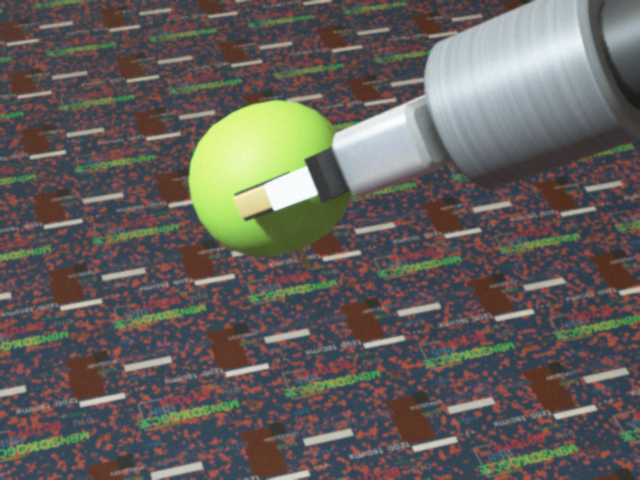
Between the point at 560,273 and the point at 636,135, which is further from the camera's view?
the point at 560,273

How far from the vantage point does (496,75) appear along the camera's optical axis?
0.472 meters

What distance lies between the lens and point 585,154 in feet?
1.584

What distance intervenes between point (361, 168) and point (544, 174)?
1893 millimetres

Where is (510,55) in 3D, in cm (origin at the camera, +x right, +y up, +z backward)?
(7.3, 7.1, -47.0)

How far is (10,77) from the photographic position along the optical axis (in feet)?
8.548

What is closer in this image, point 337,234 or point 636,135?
point 636,135

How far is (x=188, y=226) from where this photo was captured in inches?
86.95

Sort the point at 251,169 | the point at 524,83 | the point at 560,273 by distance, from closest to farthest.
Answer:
the point at 524,83 → the point at 251,169 → the point at 560,273

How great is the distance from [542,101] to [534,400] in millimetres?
1464

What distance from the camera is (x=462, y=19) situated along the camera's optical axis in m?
2.815

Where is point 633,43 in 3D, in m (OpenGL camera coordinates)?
(0.116, 0.073, -0.453)

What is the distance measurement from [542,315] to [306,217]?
1.537 meters

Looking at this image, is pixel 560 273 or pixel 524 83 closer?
pixel 524 83

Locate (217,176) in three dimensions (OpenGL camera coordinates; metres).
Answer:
(-0.045, 0.028, -0.542)

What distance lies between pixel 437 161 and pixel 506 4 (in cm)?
247.4

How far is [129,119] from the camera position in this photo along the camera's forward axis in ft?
8.141

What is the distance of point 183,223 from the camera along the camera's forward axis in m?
2.215

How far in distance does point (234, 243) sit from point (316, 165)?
81mm

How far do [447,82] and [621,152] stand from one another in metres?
1.992

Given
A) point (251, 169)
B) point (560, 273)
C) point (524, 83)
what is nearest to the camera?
point (524, 83)

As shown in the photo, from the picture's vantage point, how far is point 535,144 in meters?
0.476

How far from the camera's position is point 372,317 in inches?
79.60
